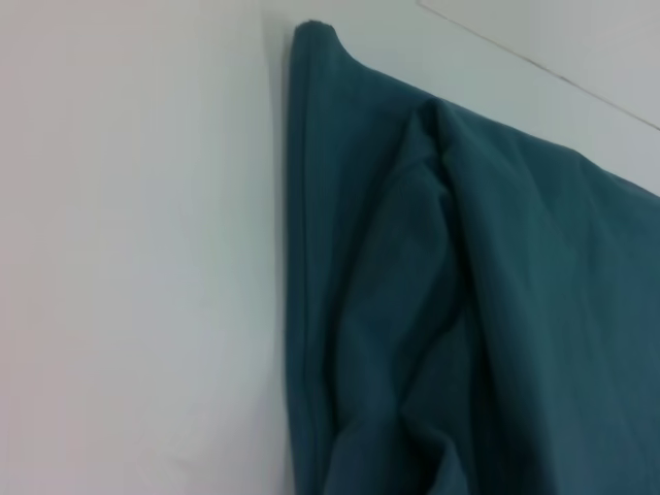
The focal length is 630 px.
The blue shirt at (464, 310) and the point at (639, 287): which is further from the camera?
The point at (639, 287).
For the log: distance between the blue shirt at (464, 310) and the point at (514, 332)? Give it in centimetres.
1.8 cm.
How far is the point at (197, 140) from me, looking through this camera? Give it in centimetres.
21.9 cm.
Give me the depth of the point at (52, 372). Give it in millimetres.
168 mm.
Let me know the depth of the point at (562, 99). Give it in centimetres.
37.3 cm.
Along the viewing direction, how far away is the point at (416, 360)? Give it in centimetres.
21.4 cm.
